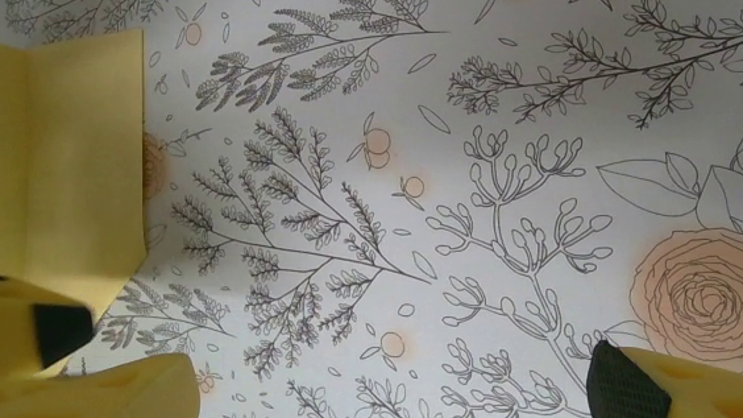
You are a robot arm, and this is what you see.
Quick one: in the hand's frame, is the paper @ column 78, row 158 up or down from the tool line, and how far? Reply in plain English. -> You'd move 2.7 cm down.
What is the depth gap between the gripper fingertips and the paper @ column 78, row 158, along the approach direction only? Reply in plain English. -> 16.5 cm from the fingertips.
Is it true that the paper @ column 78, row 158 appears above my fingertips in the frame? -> Yes.
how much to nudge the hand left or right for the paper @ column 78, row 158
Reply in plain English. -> 15.5 cm to the left or so.
